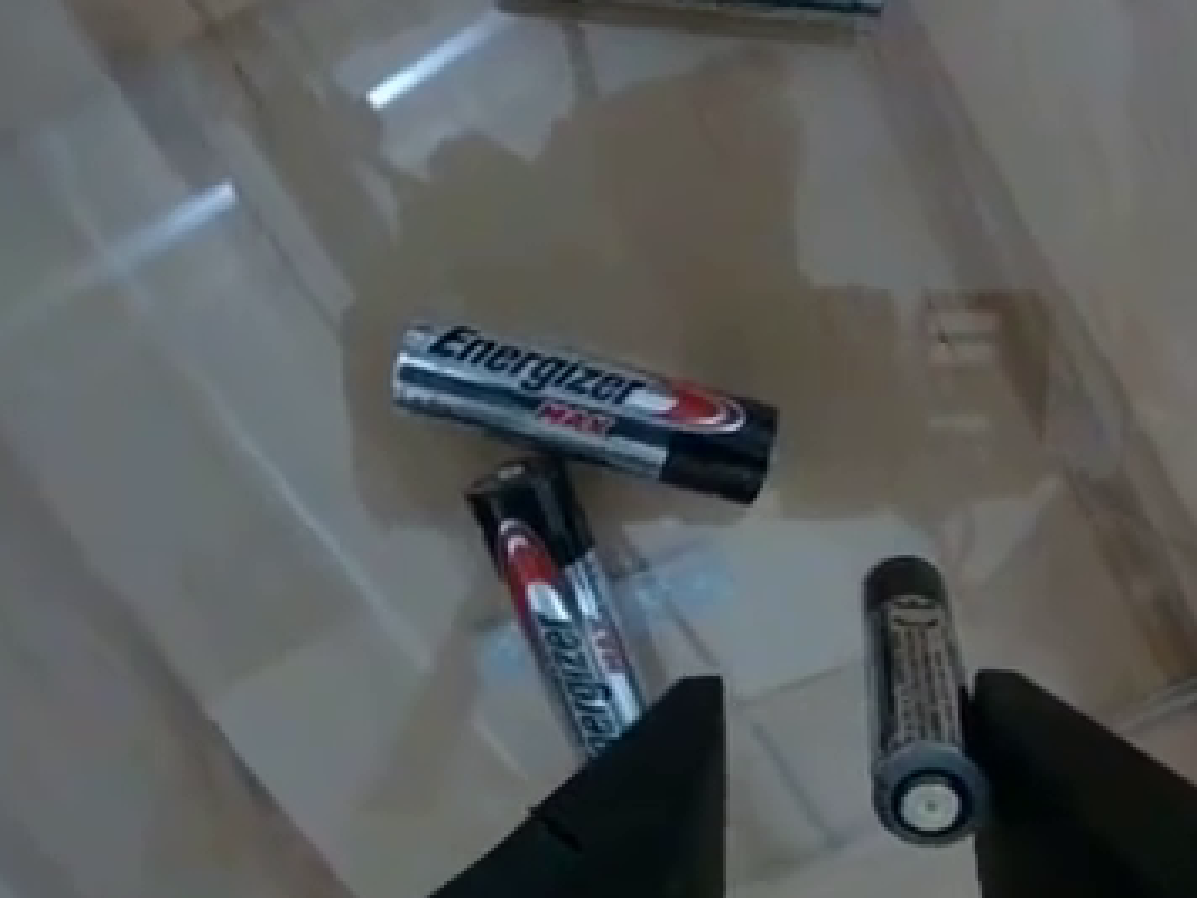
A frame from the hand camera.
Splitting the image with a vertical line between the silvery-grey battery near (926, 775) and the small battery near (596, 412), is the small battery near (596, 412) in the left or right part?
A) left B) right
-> A
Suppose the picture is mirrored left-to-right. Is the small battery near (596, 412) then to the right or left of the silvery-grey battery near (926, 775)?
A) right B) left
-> A
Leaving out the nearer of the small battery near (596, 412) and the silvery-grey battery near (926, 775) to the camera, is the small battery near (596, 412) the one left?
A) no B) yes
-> B
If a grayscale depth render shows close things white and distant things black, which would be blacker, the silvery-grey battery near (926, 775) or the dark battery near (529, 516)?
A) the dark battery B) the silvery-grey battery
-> A
